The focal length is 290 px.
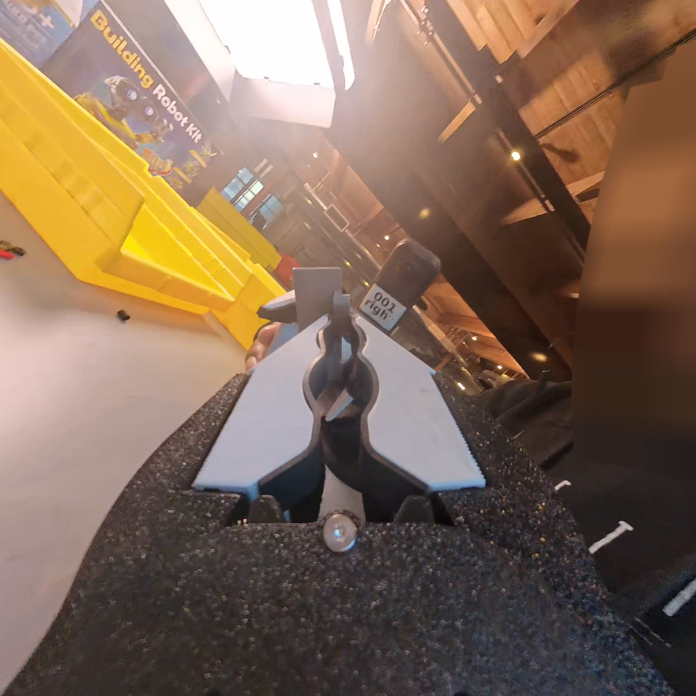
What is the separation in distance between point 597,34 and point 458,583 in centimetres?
331.6

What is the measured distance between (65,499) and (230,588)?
14.4 centimetres

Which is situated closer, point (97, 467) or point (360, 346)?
point (360, 346)

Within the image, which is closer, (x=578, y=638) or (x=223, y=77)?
(x=578, y=638)

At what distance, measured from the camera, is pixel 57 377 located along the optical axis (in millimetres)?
178

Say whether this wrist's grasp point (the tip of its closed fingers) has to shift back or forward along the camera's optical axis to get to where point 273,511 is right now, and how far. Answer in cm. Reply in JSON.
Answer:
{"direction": "back", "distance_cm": 9.5}

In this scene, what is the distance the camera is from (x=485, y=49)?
230.6 centimetres

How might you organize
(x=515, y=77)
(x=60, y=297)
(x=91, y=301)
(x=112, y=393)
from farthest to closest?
(x=515, y=77) > (x=91, y=301) > (x=60, y=297) > (x=112, y=393)

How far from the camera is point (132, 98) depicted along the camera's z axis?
463 mm

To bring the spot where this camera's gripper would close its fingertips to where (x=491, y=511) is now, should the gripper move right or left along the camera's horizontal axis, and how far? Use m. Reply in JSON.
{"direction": "right", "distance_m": 0.029}

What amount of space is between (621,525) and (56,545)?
33.4 centimetres

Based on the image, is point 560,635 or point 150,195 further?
point 150,195

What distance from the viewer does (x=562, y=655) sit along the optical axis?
0.040 meters

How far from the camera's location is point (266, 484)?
0.210 feet

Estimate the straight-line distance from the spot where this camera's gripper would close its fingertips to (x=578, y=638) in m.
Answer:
0.129

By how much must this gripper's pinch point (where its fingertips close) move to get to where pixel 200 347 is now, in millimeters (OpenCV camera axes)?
(-184, 13, 211)

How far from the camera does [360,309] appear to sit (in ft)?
0.962

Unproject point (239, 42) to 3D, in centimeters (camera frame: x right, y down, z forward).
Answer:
(-20.7, -58.1, 55.4)

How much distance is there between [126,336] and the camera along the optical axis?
0.863ft

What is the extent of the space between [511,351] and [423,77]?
12.571ft

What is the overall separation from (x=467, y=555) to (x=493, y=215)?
14.801ft

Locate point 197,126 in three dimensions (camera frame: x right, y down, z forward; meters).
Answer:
(-0.286, -0.421, 0.556)

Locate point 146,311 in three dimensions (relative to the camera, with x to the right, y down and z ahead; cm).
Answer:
(-22.6, -4.1, 32.7)

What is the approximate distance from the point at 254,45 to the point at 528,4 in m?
2.865

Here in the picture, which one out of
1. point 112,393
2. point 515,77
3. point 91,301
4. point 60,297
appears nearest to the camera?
point 112,393

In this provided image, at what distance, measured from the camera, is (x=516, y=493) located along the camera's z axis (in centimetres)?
6.2

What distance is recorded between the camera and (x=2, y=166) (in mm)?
284
